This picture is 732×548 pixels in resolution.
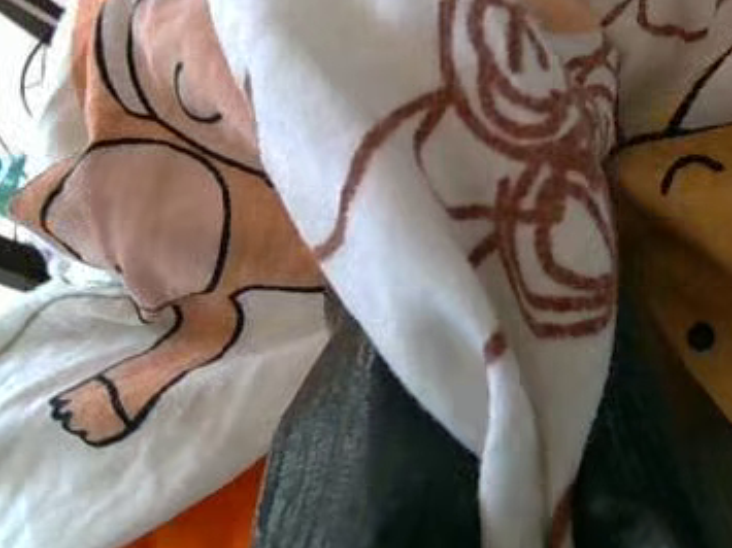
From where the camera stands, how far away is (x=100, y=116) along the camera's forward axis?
107 mm

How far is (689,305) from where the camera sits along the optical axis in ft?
0.283

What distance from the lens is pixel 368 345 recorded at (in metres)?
0.065

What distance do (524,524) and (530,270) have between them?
0.017 metres

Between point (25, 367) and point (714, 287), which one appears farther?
point (25, 367)

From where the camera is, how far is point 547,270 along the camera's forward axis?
0.061 m

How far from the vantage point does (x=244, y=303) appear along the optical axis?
4.16 inches

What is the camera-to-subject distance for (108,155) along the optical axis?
107mm

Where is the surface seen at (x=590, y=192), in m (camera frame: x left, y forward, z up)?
(-0.017, 0.062, 0.006)

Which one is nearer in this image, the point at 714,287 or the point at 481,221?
the point at 481,221

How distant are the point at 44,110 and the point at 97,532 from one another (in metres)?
0.055

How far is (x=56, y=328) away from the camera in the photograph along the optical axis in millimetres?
128

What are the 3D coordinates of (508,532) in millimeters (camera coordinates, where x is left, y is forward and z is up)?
(-10, 58, -17)

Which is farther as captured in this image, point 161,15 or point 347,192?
point 161,15

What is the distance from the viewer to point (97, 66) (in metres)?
0.107

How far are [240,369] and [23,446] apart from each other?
0.036 meters

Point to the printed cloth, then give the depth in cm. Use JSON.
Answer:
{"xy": [526, 209], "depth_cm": 6.1}

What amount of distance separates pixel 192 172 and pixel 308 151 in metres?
0.045
